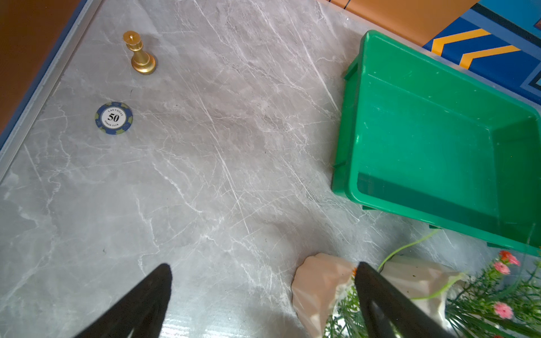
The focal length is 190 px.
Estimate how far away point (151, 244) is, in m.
0.22
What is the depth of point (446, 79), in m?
0.32
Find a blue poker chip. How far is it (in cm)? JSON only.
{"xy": [113, 114], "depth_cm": 23.8}
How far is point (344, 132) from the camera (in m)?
0.30
